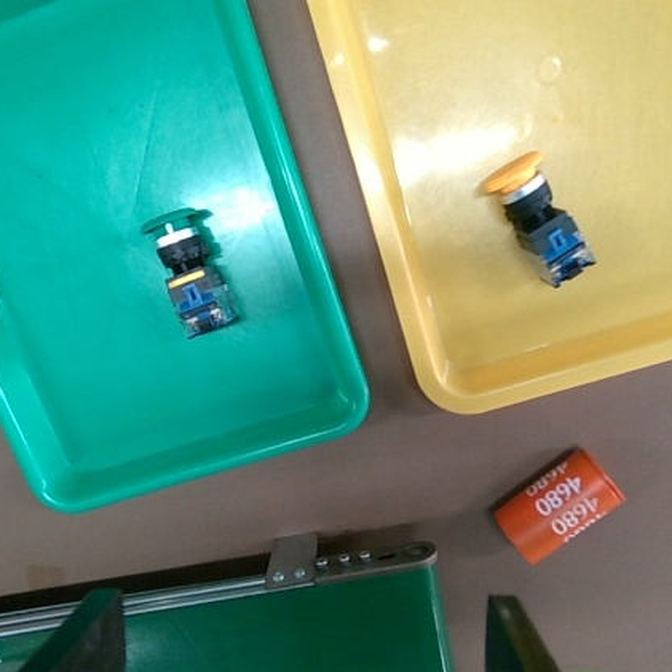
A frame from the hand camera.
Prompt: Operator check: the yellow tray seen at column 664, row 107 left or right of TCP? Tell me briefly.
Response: Right!

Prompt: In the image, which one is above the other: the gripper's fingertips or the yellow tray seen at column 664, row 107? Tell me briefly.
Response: In the image, the yellow tray seen at column 664, row 107 is above the gripper's fingertips.

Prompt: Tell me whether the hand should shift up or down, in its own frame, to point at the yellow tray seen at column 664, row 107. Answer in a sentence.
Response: Go up.

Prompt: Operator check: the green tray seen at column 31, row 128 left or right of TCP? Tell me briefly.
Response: Left!

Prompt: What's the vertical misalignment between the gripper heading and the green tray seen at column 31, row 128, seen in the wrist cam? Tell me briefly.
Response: Around 8 inches up, I think.

